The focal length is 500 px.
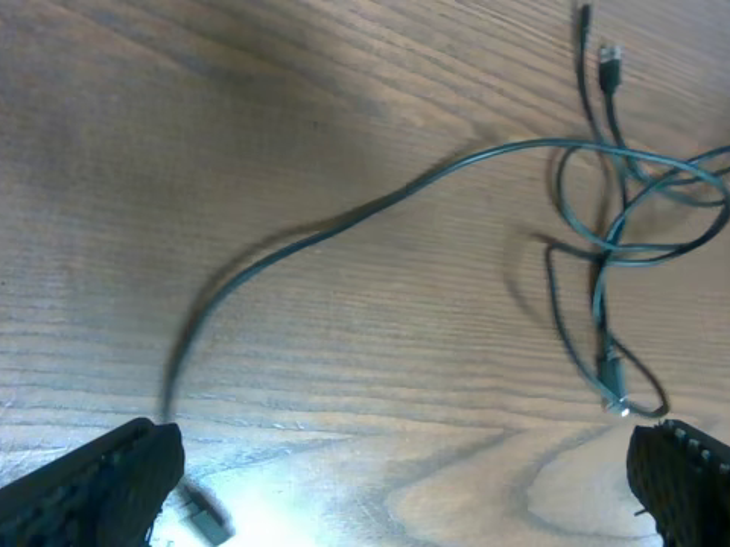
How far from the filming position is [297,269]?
26.4 centimetres

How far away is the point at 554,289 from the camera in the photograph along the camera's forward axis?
321mm

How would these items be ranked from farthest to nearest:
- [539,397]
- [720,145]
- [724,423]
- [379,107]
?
[720,145], [724,423], [539,397], [379,107]

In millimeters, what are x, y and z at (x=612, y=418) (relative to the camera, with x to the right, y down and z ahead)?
(173, 102, 330)

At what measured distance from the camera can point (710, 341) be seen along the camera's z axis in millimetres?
372

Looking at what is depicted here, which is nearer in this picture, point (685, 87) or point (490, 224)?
point (490, 224)

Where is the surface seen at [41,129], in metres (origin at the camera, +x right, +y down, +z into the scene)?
(-0.142, -0.064, 0.231)

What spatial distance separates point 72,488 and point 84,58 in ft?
0.749

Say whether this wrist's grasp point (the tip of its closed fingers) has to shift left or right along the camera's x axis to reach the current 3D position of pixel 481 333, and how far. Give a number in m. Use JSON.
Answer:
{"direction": "right", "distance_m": 0.064}

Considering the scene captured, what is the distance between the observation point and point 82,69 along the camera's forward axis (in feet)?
0.782

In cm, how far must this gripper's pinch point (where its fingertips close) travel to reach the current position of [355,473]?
18.6

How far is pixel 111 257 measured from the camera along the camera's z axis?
0.235 m

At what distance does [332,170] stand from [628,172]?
0.232 meters

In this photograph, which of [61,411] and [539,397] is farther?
[539,397]

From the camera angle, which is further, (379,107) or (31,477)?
(379,107)

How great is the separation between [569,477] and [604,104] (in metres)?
0.269

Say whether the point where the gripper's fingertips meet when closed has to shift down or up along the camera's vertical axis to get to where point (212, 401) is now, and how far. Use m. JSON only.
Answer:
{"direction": "down", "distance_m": 0.028}

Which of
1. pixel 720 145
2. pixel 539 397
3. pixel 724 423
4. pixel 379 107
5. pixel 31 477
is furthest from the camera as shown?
pixel 720 145

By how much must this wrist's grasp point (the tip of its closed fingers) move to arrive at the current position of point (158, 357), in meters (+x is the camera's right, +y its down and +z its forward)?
(-0.103, 0.005, 0.144)

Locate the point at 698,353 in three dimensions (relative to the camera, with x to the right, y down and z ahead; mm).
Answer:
(264, 63, 366)

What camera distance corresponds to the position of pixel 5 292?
0.725 ft

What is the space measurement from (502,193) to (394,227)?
8.1 centimetres

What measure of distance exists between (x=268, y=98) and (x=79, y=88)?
0.085 metres

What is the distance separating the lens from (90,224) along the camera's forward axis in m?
0.234

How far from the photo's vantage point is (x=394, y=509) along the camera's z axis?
27.1 centimetres

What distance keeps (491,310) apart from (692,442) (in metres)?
0.226

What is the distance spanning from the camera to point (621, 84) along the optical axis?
0.360m
